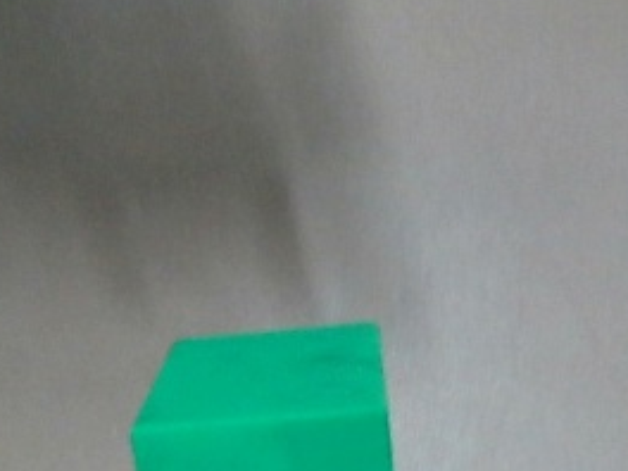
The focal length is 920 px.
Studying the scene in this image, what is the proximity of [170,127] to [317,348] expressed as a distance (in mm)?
104

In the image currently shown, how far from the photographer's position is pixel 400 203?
0.803ft

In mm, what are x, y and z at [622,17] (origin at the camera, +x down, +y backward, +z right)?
(-59, -242, 83)

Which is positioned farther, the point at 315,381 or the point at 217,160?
the point at 217,160

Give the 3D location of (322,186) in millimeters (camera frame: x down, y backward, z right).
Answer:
(-13, -243, 2)

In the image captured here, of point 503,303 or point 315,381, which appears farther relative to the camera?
point 503,303

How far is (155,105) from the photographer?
23.9 centimetres

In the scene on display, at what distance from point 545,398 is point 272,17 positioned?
0.416 feet

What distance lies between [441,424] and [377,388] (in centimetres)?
12.2

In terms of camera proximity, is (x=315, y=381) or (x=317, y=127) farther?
(x=317, y=127)

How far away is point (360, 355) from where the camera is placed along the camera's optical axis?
0.151m

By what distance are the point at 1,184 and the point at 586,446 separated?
172 millimetres

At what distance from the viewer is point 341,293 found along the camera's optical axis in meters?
0.247

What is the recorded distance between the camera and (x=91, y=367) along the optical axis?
0.246 metres

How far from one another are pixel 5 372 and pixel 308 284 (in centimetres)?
8.2

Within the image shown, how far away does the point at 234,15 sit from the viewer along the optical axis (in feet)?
0.778

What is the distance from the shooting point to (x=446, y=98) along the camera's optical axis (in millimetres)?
242

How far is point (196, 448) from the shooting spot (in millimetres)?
128

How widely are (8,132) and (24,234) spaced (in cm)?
2.7

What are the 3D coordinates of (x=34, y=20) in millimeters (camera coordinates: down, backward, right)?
(-55, -235, -71)

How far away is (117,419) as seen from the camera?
248mm
